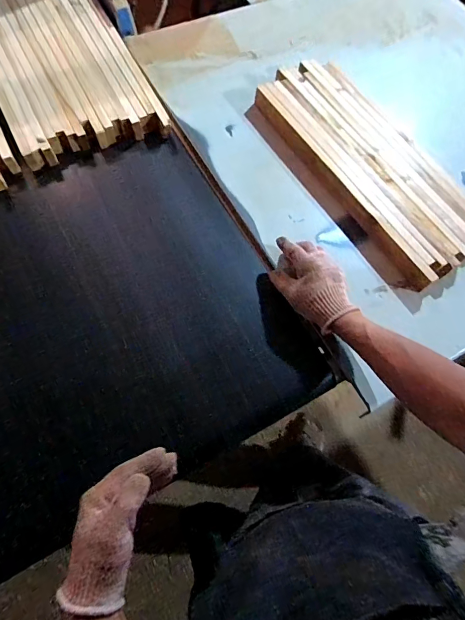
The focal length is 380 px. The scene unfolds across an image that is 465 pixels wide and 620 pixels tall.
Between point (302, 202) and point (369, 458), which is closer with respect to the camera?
point (302, 202)

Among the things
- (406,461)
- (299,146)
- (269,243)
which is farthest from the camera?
(406,461)

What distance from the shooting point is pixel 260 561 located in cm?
36.0

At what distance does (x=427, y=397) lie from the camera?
1.475ft

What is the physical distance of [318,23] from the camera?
88.1 centimetres

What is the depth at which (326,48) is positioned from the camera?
0.884 metres

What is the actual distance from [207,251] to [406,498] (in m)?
1.240

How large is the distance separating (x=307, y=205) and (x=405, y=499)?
1200mm

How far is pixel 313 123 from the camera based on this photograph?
71.8 centimetres

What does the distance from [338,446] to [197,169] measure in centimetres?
114.9

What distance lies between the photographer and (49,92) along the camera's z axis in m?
0.726

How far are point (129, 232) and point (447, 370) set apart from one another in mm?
544

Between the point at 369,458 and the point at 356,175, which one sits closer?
the point at 356,175

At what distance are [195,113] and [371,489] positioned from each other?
74.4 cm

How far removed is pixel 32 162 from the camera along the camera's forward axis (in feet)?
2.222

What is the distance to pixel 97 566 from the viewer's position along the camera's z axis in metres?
0.376

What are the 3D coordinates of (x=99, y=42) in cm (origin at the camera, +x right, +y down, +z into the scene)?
(-27.6, -55.5, 79.3)

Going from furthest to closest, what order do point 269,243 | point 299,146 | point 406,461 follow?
point 406,461 → point 299,146 → point 269,243

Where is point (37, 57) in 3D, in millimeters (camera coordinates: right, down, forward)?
(-390, -506, 763)

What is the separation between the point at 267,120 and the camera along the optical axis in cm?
75.4

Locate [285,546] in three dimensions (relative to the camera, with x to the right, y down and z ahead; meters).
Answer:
(0.051, 0.224, 0.361)

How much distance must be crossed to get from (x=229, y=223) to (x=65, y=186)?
31.2 centimetres

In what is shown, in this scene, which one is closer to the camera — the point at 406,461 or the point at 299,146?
the point at 299,146
